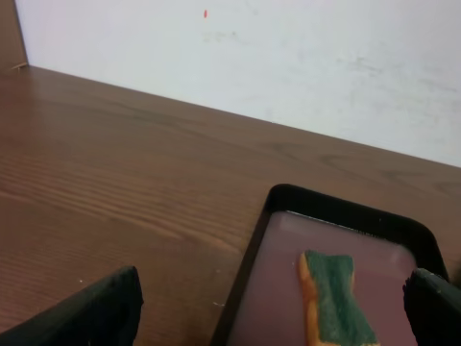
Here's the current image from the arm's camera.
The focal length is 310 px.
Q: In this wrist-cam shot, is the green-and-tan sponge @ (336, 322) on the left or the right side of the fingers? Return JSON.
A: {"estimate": "right"}
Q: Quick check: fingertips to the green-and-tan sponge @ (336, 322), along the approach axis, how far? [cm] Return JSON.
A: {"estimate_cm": 9.3}
